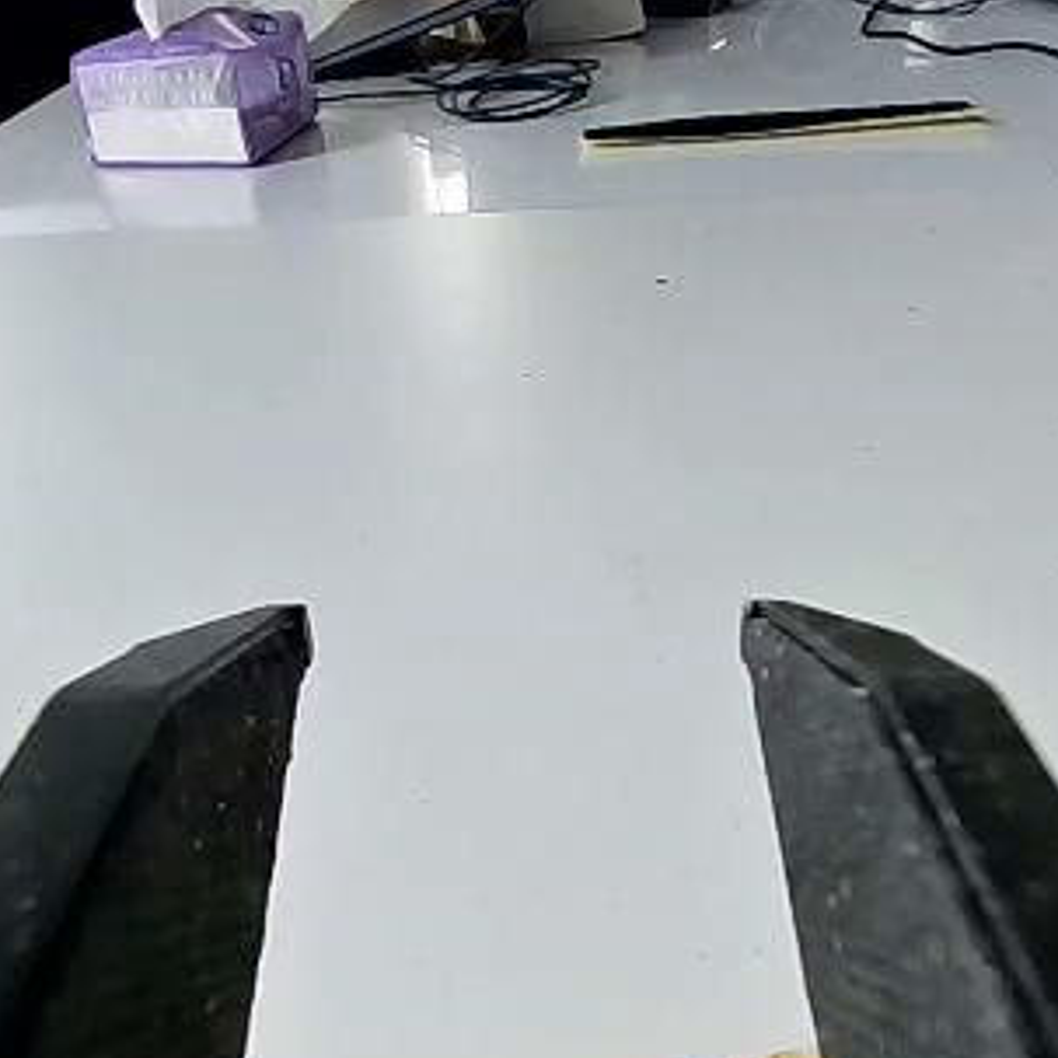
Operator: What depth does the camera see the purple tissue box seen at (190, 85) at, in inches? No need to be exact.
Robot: 24 inches
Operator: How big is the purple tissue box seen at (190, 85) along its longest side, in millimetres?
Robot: 144 millimetres
